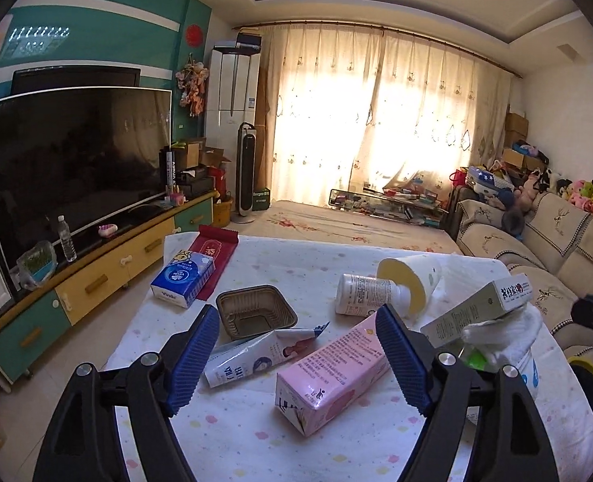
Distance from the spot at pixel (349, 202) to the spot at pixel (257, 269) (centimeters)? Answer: about 230.3 centimeters
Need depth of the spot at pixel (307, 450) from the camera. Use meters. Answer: about 0.132 meters
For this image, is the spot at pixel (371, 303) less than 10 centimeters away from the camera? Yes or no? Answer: no
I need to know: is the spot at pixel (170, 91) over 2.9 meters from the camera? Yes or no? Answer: no
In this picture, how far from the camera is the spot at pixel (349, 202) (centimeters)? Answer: about 251.4 centimeters
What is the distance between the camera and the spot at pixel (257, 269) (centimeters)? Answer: about 33.5 centimeters
